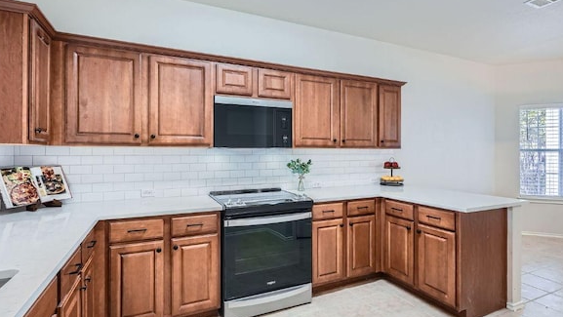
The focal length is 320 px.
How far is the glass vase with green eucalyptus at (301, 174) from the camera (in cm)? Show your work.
Endpoints: (299, 158), (299, 191)
Actual size ~ 36.2 cm
Size in pixels = 191 - 158 = 33 px
Distance = focal length * actual size / size in pixels = 320 * 36.2 / 33 = 351.0 cm
